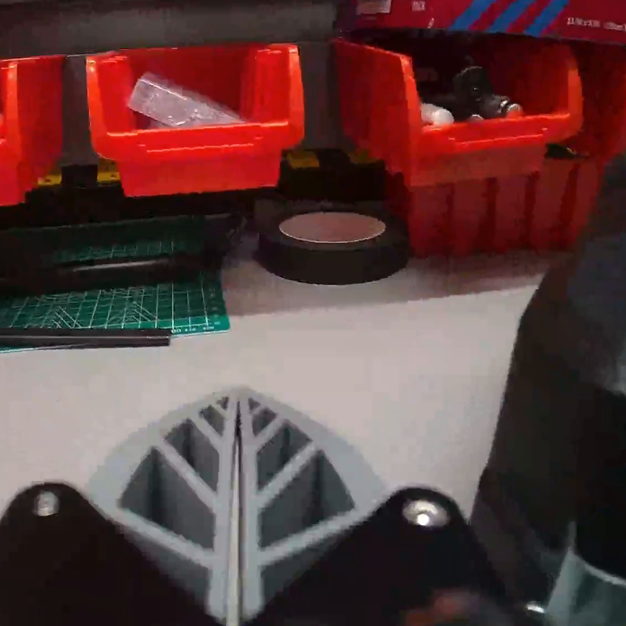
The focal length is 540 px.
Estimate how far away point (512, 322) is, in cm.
30.3
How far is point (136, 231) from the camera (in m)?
0.485
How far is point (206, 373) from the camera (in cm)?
27.0
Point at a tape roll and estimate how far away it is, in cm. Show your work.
Position in the image: (315, 244)
Edges: (258, 244), (408, 244)
Size in the image = 408 − 258 = 150 px
True size ≈ 10.7 cm
Distance = focal length × true size ÷ size in the image = 540 × 10.7 ÷ 150 = 38.5 cm
